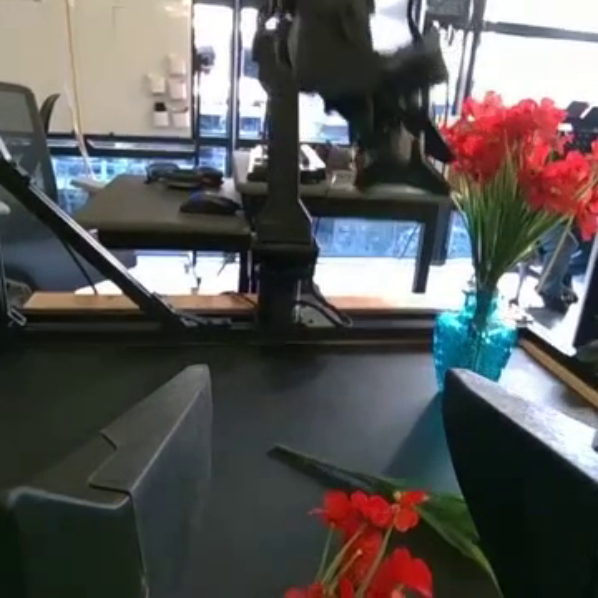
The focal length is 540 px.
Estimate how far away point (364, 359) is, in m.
0.70
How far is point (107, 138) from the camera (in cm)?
321.6
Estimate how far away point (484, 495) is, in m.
0.09
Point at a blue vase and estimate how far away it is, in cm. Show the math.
Location: (475, 338)
Edges: (434, 340), (515, 340)
Size in the image = 515 - 434 = 81 px
Real size ~ 8.8 cm
Distance from the camera = focal length * real size / size in the image = 540 * 8.8 / 81 = 58.7 cm
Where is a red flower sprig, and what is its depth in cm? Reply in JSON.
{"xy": [364, 573], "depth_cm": 35.7}
